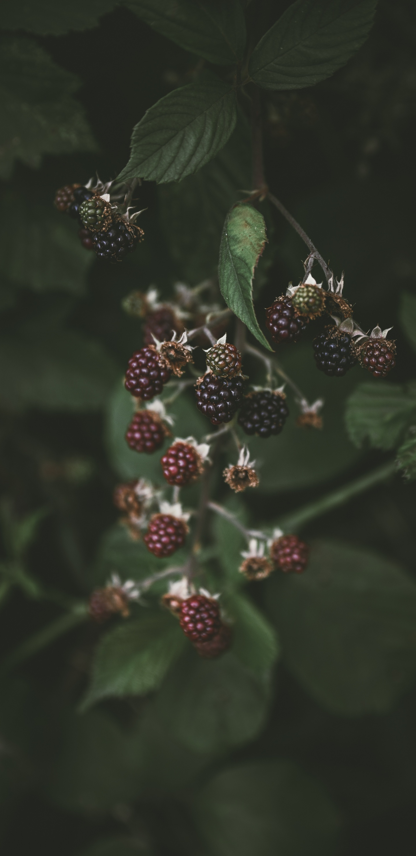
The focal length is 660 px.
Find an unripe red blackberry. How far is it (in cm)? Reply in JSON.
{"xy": [146, 373], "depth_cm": 24.4}
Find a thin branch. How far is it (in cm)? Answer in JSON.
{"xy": [300, 234], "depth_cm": 22.3}
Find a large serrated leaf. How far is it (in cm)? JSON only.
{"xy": [242, 264], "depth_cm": 20.6}
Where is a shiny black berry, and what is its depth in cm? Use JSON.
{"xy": [219, 397], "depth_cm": 22.5}
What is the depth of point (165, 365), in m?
0.244
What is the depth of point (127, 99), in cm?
32.0
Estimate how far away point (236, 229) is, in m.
0.213
